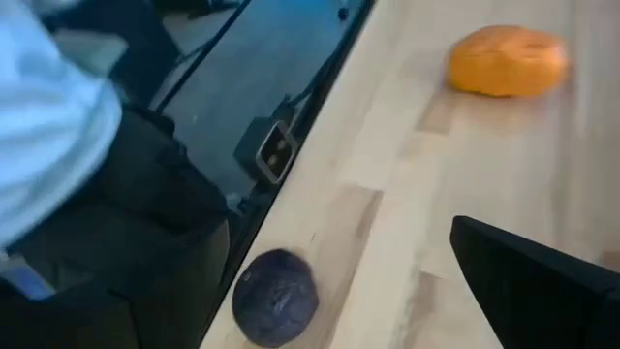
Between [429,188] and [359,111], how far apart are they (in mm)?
112

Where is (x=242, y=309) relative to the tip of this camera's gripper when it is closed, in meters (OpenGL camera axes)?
(-0.057, -0.065, -0.087)

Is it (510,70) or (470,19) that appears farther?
(470,19)

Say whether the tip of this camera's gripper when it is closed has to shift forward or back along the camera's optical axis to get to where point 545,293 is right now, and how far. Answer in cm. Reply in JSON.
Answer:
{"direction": "back", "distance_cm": 4.0}

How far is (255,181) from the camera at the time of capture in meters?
0.291

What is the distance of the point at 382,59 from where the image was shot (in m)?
0.362

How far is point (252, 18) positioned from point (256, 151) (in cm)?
220.7

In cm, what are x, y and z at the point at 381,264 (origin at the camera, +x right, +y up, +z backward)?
(4.9, -6.7, -23.8)

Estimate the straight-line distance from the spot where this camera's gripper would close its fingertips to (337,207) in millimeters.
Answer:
165

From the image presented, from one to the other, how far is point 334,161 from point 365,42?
17.9cm

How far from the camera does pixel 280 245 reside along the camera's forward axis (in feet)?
0.879

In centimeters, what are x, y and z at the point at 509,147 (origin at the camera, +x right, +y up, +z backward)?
(16.3, 2.3, -26.3)

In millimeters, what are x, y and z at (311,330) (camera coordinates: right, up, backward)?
(-3, -112, -226)

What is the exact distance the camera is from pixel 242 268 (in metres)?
0.265

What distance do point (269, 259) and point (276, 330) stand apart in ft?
0.149

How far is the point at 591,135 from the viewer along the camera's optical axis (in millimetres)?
250

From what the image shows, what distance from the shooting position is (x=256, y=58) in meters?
1.871

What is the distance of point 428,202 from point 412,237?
3.4cm

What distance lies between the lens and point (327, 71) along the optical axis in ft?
1.228

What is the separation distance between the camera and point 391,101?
32.4 centimetres

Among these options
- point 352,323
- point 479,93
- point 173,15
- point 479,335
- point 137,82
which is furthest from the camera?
point 173,15

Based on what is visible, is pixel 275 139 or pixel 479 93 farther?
pixel 479 93

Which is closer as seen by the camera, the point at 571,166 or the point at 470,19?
the point at 571,166

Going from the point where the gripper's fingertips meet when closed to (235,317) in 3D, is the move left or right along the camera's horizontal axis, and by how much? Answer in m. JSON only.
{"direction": "left", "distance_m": 0.062}

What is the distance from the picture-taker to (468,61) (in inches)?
11.01

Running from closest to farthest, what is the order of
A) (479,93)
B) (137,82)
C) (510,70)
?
(510,70), (479,93), (137,82)

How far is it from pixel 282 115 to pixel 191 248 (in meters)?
0.233
